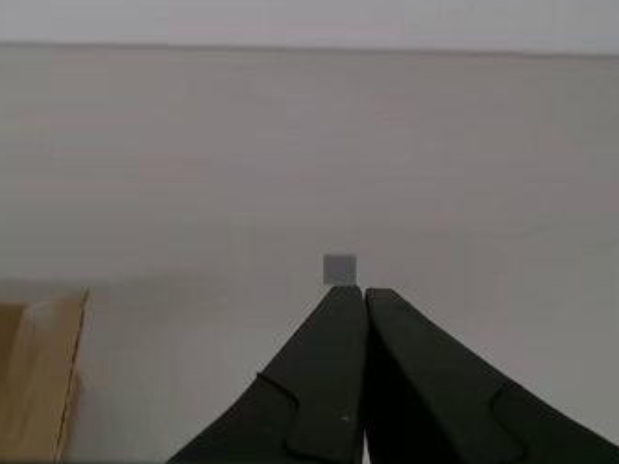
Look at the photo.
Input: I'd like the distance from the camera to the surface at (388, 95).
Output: Approximately 64.1 cm.
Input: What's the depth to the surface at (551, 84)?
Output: Approximately 64.9 cm.
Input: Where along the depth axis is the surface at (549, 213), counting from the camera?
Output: Approximately 57.4 cm.
